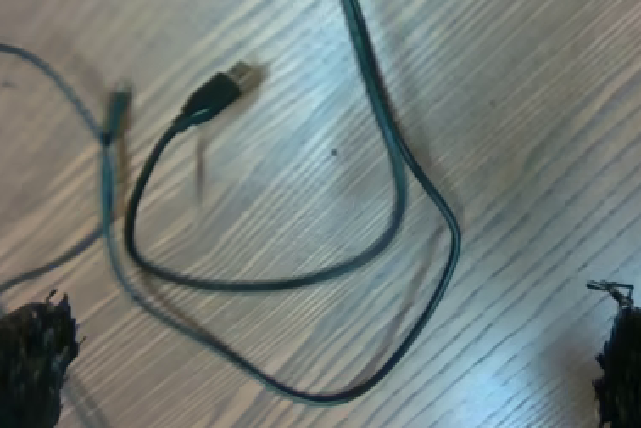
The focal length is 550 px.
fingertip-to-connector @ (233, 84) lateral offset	6.2 cm to the left
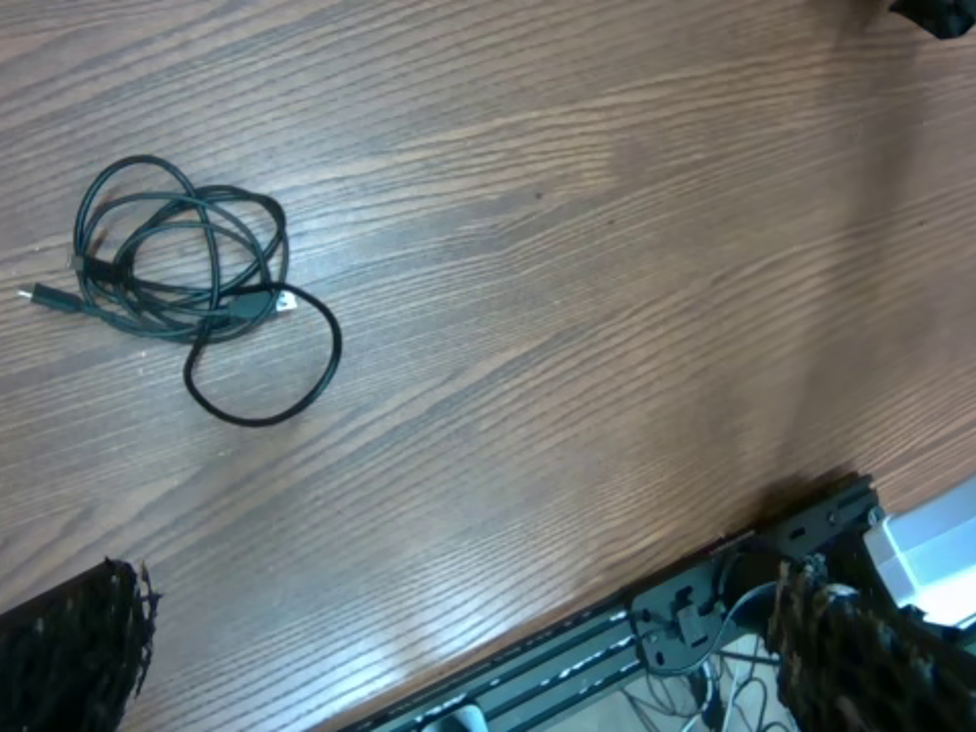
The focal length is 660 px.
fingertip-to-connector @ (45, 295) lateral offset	25.7 cm to the left
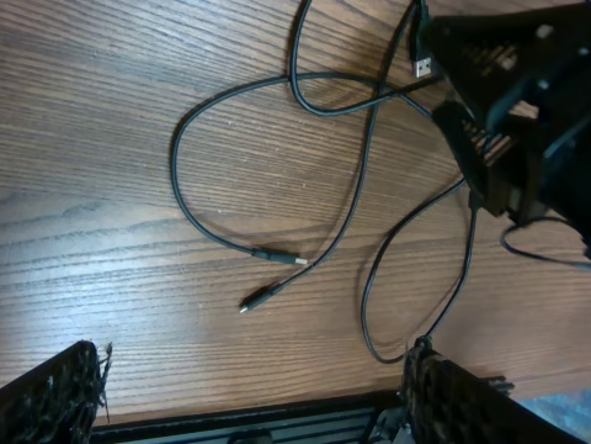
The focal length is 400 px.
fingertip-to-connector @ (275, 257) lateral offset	1.4 cm to the right
